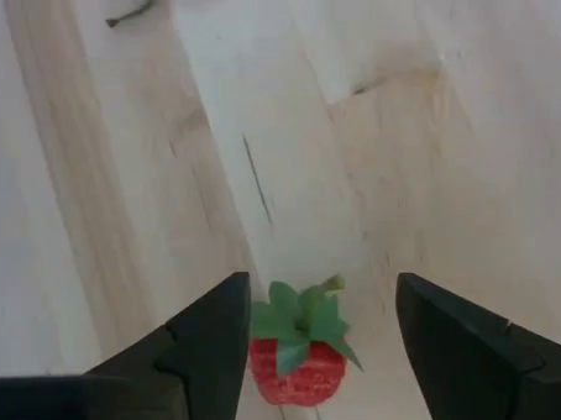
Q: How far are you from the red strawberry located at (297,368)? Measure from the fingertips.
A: About 2.8 cm.
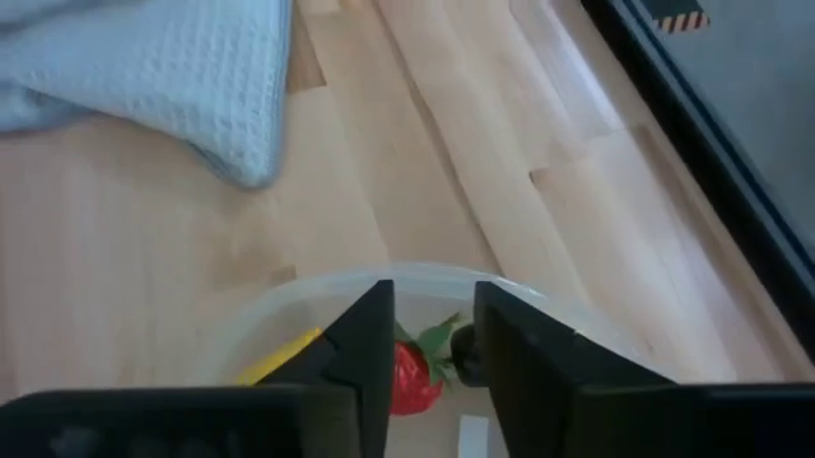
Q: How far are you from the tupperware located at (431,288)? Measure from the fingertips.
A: About 8.2 cm.
